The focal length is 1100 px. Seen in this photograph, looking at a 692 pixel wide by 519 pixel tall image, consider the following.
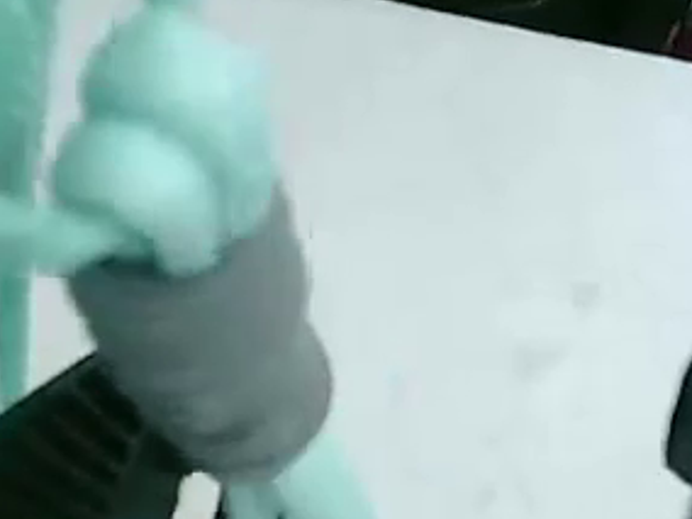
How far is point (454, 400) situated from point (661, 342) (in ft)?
0.219

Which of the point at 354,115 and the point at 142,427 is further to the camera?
the point at 354,115

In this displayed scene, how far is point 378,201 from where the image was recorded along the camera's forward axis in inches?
13.12

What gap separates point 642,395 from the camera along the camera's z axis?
0.304 meters

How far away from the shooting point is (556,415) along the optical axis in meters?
0.295

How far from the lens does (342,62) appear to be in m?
0.370

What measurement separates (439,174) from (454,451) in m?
0.096

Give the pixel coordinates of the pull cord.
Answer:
(198, 330)

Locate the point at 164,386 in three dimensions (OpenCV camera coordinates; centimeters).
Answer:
(-1.8, 1.3, 11.0)

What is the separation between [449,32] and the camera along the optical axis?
389 mm

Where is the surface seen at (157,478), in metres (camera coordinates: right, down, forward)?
(-0.019, 0.022, 0.111)

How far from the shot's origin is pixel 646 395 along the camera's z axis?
304 millimetres

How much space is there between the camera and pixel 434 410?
0.290m

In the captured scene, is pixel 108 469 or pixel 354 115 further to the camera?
pixel 354 115

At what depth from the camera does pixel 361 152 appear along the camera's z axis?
34.5 centimetres

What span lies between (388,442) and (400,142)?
4.25 inches

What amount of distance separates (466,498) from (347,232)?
86 mm

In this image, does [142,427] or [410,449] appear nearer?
[142,427]
